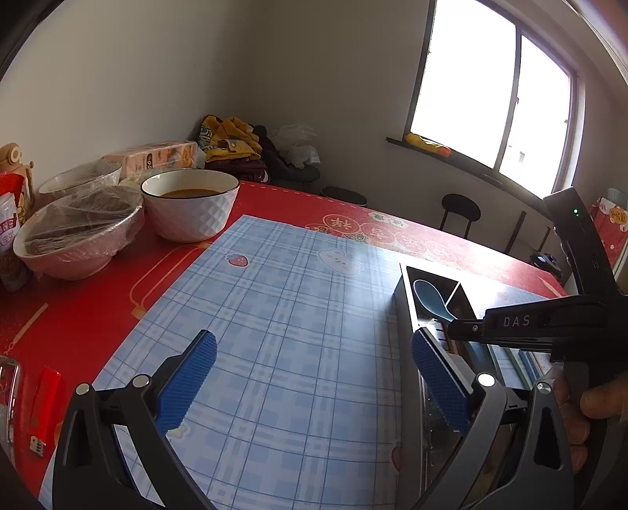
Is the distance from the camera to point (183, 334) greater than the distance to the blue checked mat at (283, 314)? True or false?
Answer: false
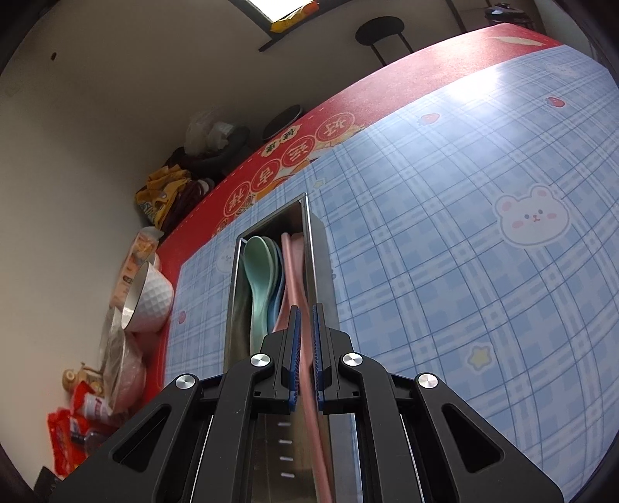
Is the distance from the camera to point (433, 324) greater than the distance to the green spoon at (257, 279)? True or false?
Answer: false
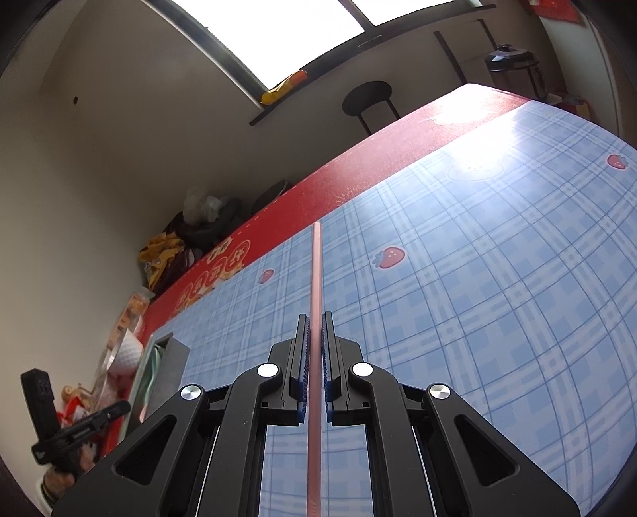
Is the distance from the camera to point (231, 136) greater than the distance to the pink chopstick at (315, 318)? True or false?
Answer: true
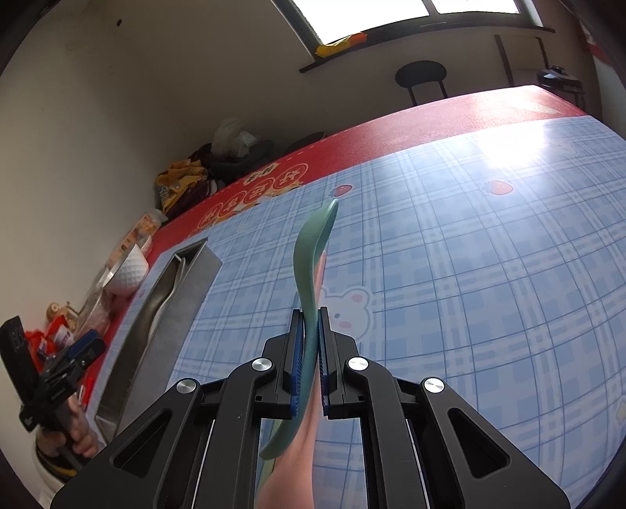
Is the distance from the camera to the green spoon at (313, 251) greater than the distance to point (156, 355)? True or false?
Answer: false
